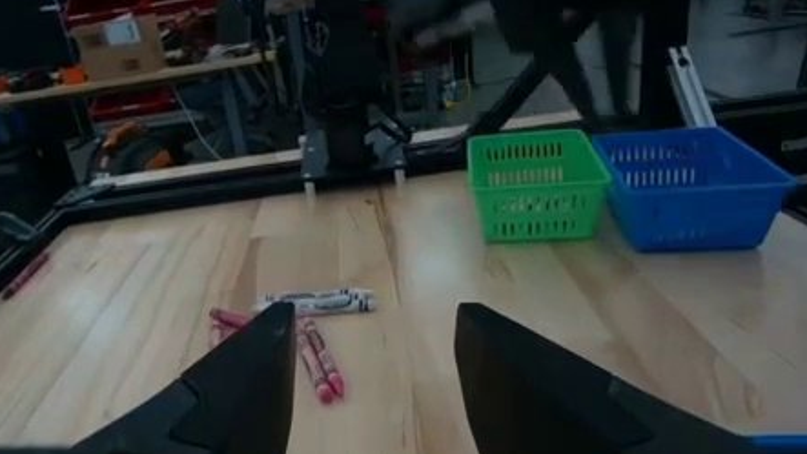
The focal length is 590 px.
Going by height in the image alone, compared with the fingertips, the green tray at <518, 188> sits higher.
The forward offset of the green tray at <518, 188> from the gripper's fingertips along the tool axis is 37.1 cm.
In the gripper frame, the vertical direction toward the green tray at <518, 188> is down.
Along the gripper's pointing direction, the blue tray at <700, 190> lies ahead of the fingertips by 31.4 cm.
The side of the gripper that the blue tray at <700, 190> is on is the right.
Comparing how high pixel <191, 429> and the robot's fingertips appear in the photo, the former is lower.
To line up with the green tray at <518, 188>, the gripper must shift right.
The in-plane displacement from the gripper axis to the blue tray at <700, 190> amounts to 25.5 cm right and 6.3 cm down.
